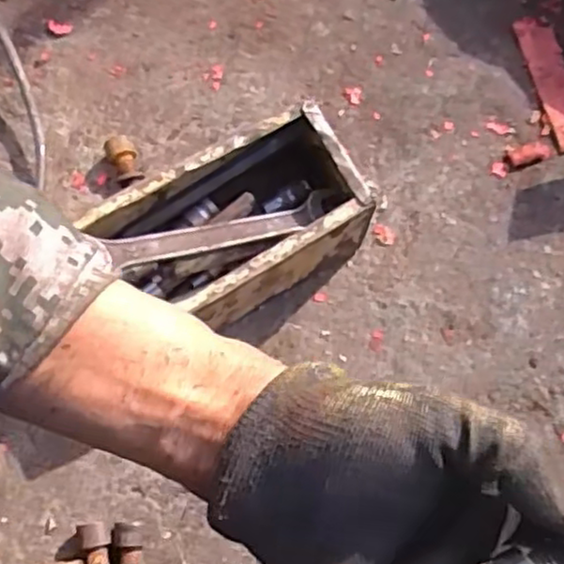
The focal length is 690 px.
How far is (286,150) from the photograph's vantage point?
520 mm

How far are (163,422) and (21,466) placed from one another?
0.867 ft

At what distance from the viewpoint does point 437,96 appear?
600 mm

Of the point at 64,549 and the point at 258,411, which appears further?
the point at 64,549

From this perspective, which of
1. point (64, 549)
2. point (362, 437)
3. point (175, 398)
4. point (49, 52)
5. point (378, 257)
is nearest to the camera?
point (362, 437)

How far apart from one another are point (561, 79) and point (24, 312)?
0.512 meters

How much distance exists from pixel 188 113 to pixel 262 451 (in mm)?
405

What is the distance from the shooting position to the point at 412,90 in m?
0.602

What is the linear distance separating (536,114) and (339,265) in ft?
0.726

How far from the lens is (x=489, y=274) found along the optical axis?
0.543m

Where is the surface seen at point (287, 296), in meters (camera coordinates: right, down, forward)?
(0.004, 0.011, 0.534)

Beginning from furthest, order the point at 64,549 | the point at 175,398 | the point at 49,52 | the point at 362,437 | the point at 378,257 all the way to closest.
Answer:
1. the point at 49,52
2. the point at 378,257
3. the point at 64,549
4. the point at 175,398
5. the point at 362,437

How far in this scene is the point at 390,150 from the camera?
0.584 meters

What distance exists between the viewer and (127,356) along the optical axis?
11.06 inches

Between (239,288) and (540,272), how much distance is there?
24.7 cm

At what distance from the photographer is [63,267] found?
286mm

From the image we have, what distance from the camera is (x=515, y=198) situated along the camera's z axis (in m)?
0.568

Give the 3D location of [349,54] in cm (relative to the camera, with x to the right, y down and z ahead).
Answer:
(6.0, -20.3, 61.6)

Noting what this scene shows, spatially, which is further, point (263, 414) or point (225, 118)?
point (225, 118)

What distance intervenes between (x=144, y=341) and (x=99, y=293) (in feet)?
0.091

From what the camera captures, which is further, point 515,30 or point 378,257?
point 515,30

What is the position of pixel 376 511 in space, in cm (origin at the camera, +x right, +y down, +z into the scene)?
(3.4, 8.2, 24.5)

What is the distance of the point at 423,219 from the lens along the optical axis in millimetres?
563
